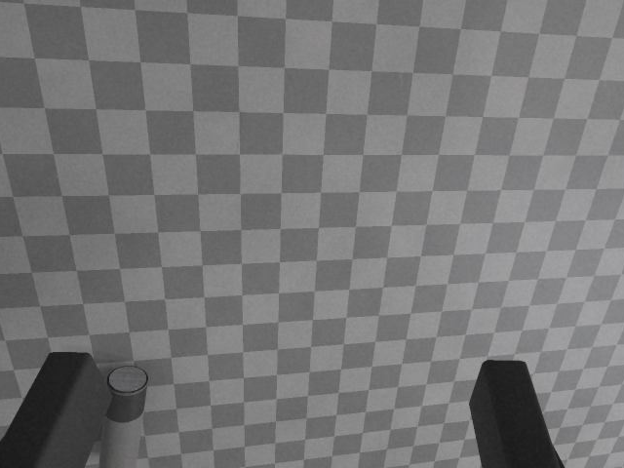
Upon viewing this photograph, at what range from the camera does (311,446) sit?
234 millimetres

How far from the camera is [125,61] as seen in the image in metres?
0.144

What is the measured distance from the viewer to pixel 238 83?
0.152 m

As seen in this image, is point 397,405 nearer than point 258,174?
No

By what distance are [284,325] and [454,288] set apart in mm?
71

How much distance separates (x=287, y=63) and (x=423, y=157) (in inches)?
2.24

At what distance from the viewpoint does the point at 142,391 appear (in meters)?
0.187

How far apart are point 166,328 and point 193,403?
4.0cm

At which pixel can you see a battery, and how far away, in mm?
[123,417], 188 mm

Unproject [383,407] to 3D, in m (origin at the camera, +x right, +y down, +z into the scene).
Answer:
(0.033, 0.080, 0.229)

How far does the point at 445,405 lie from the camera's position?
0.236 metres

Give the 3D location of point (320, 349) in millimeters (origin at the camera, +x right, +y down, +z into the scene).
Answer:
(4, 48, 207)

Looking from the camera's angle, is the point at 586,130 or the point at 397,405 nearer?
the point at 586,130

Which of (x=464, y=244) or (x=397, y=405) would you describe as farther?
(x=397, y=405)

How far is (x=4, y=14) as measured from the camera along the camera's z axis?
135mm

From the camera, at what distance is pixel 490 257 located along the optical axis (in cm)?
19.9

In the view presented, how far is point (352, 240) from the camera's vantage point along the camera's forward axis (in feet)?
0.605

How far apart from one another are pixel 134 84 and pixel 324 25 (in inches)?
2.29
